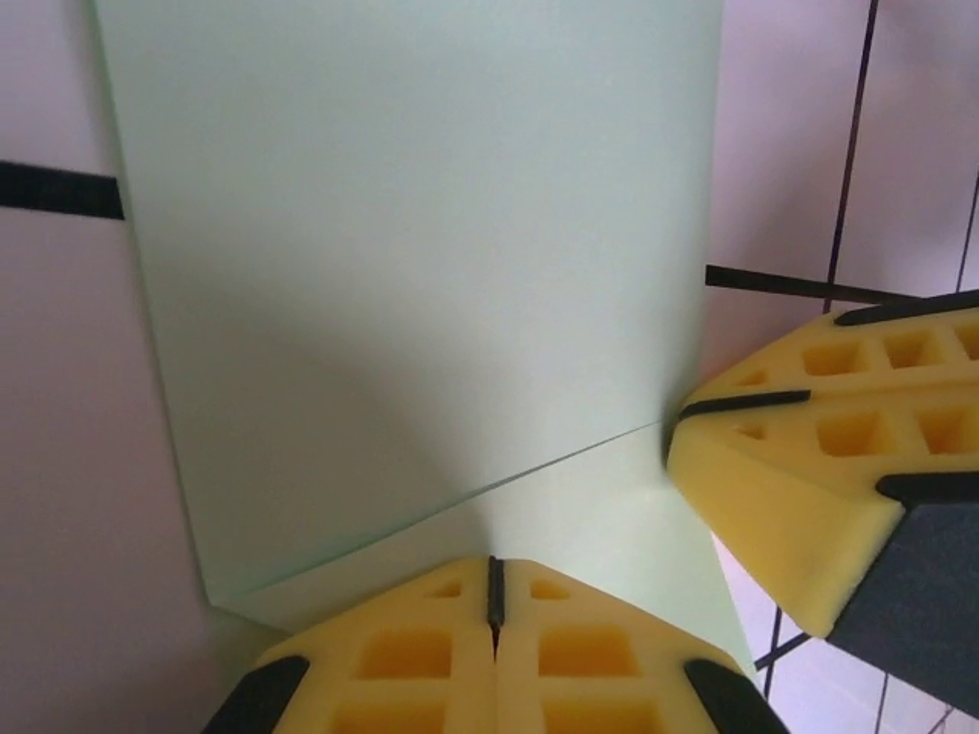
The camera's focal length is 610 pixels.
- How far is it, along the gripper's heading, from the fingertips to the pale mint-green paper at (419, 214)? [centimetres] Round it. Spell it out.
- one centimetre
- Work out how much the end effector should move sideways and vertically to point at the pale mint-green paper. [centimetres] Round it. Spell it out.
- left: one centimetre; up: six centimetres
